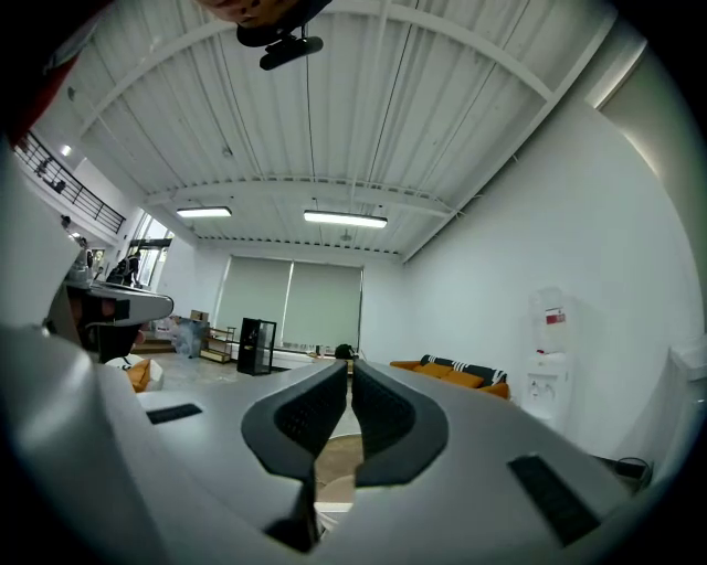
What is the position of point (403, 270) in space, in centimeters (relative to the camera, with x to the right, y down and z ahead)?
(123.4, -22.0, 399.8)

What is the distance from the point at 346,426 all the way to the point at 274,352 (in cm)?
239.3

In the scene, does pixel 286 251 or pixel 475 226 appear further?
pixel 286 251

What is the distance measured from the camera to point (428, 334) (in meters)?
2.73

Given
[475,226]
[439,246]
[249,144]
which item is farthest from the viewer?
[439,246]

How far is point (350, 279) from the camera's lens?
3.99m

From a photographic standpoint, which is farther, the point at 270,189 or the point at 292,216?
the point at 292,216

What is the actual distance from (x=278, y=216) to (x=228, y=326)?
110.26 inches

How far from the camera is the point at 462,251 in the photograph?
2120 mm

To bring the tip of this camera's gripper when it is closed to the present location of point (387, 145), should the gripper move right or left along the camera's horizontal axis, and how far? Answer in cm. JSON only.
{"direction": "right", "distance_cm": 37.0}

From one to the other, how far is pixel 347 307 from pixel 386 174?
9.193 feet

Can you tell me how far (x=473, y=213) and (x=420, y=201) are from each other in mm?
752

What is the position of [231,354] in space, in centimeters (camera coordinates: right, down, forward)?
(-266.3, 164.2, 302.2)

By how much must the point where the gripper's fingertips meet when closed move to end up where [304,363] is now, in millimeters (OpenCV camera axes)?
(-1012, 1696, 3109)

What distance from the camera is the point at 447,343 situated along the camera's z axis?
219.0cm

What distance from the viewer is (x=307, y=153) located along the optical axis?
5.341 ft

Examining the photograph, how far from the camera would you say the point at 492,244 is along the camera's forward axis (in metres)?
1.59

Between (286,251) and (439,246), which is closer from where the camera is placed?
(439,246)

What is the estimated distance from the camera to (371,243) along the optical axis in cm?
362.3

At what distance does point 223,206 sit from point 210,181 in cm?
47.0

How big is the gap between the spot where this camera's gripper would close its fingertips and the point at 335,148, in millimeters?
2105

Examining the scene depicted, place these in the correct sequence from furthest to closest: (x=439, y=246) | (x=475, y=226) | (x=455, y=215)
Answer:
(x=439, y=246) > (x=455, y=215) > (x=475, y=226)

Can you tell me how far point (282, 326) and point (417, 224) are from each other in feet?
11.44

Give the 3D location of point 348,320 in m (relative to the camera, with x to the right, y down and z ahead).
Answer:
(-0.107, 0.927, 3.748)

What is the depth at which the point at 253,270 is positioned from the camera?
3772 millimetres

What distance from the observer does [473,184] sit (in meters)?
1.63

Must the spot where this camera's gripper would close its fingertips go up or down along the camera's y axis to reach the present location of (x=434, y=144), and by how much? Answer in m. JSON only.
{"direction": "up", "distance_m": 1.505}
